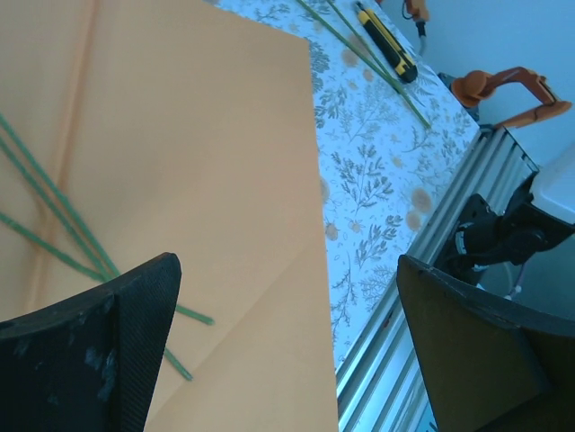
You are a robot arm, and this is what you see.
How far from the camera would you say the yellow-and-black utility knife @ <386, 40> is? Use a full sentence. -> Measured from the camera, the yellow-and-black utility knife @ <386, 40> is 569 millimeters away.
which of point <552, 289> and point <110, 32> does the camera see from farther away
Use a full sentence. -> Of point <552, 289> and point <110, 32>, the more remote from the camera is point <552, 289>.
What's the depth of point <401, 85> in this frame? Use a full sentence. -> The estimated depth of point <401, 85> from the camera is 577 millimeters.
Estimate the distance from the camera to point <403, 390>. Tell me briefly. -> The camera is separated from point <403, 390> by 406 millimeters.
distance from camera to point <310, 19>? Tell me briefly. -> Measured from the camera, point <310, 19> is 525 millimeters away.
Range to point <460, 175>? Tell me briefly. -> Point <460, 175> has a depth from the camera of 576 millimeters.
